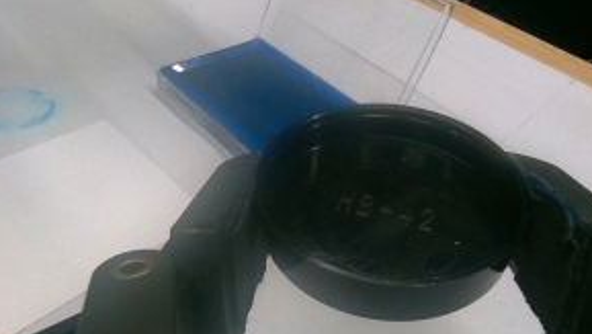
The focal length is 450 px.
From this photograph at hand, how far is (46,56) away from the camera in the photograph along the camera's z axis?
339 millimetres

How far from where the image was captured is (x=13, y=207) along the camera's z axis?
23.7cm

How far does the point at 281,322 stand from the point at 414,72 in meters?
0.171

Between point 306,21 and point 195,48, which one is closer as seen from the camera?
point 306,21

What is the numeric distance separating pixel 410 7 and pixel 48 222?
0.231m

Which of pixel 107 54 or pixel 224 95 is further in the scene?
pixel 107 54

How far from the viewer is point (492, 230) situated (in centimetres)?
8.5

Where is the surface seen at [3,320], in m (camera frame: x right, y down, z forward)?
(-0.118, 0.063, 0.194)

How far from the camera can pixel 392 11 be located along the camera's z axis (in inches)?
10.92

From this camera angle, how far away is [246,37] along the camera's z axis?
387 millimetres

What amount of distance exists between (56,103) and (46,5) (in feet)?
0.474

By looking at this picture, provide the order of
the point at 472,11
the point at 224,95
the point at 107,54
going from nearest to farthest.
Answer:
the point at 224,95 → the point at 107,54 → the point at 472,11

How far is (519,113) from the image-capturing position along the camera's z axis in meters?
0.335

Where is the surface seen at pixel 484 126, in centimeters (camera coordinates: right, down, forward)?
(14.1, -3.1, 31.8)

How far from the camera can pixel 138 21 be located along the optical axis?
39.0 centimetres

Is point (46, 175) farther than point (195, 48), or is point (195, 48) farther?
point (195, 48)

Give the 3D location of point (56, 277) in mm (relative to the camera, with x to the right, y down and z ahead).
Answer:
(-105, 49, 209)

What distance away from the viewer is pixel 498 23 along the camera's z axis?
499mm

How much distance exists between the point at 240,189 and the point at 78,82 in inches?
11.27

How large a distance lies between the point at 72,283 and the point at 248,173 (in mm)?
163

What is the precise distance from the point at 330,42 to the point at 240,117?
91 millimetres

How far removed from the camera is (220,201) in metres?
0.070

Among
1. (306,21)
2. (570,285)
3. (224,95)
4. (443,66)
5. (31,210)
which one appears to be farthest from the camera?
(443,66)
